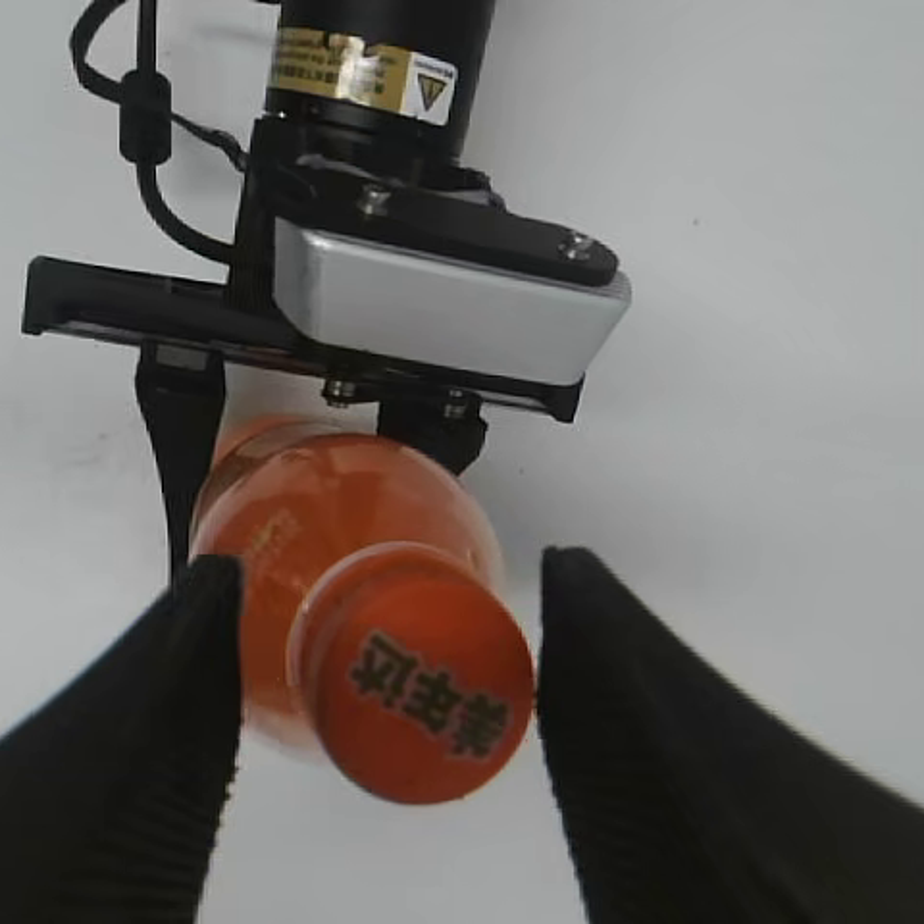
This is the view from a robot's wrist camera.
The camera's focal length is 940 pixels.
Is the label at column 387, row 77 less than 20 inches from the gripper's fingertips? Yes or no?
yes
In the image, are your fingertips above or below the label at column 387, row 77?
below
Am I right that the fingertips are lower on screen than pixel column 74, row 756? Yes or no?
no
